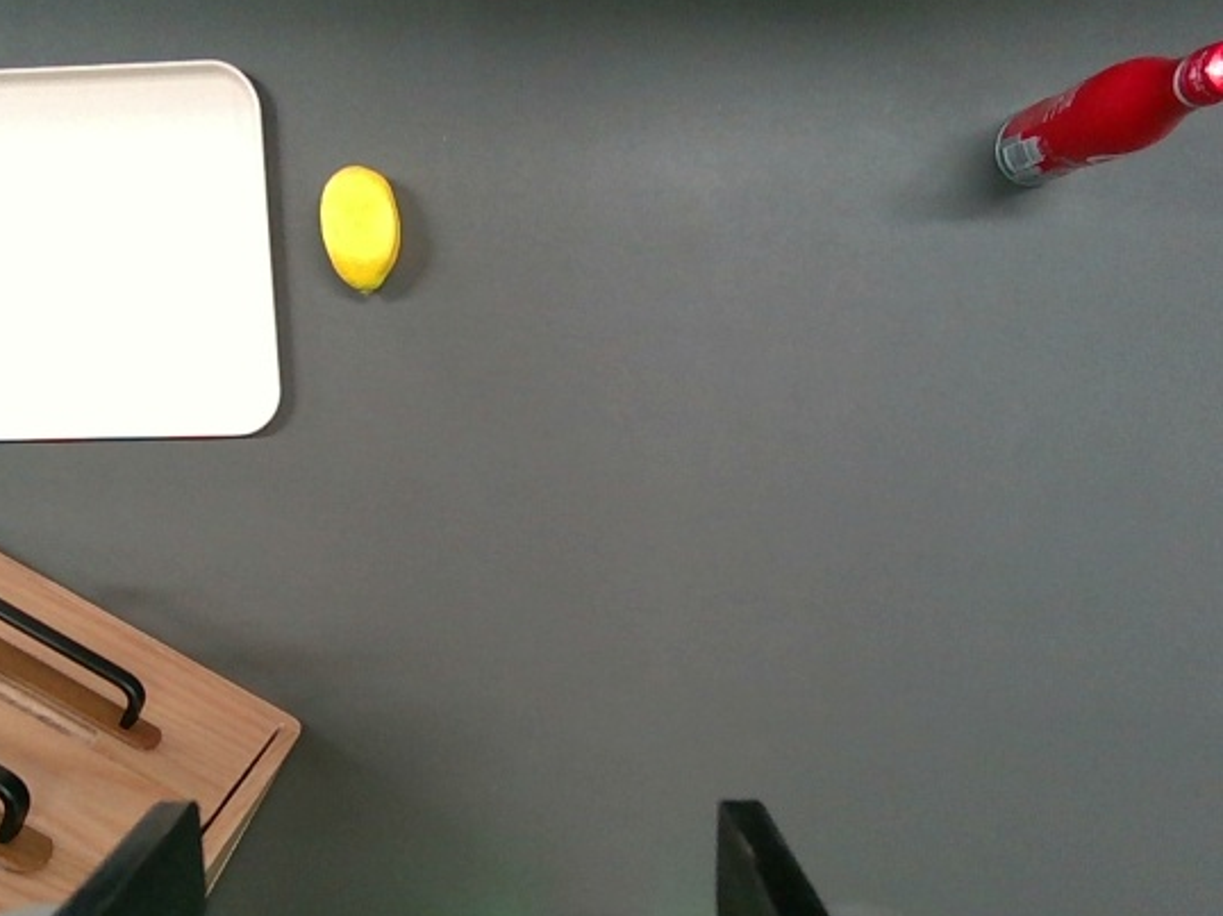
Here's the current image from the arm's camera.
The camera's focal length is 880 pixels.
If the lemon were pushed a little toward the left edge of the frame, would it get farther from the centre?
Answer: yes
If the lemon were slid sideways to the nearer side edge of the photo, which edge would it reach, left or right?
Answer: left
